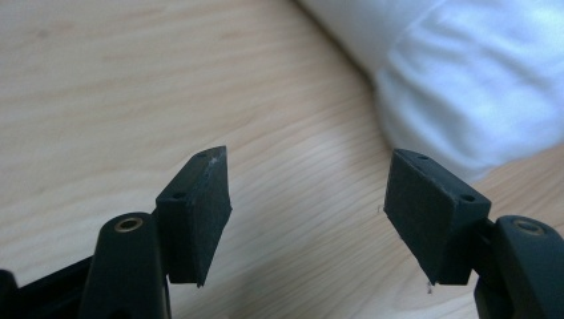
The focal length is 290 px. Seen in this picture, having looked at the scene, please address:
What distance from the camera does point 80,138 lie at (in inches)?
7.26

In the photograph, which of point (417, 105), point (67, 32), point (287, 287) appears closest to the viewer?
point (287, 287)

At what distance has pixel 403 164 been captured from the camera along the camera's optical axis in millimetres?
94

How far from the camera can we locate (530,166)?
206 millimetres

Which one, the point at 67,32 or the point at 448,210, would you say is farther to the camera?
the point at 67,32

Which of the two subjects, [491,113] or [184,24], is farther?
[184,24]

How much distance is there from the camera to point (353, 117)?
22.3 cm

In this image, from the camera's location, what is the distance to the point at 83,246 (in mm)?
151

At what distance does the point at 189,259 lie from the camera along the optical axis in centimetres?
7.5

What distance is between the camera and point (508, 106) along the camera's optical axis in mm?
173

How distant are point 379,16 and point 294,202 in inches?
5.53

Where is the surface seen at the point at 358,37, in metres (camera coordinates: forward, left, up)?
(0.218, -0.059, 0.092)

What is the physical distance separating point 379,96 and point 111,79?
0.659ft

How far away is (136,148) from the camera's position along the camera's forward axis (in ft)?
0.609

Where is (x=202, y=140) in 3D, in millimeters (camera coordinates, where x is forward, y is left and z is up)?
(196, 53, 13)

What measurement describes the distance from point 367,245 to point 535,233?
11.4cm

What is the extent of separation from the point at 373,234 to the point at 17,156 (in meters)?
0.222

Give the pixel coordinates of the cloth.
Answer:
(464, 73)
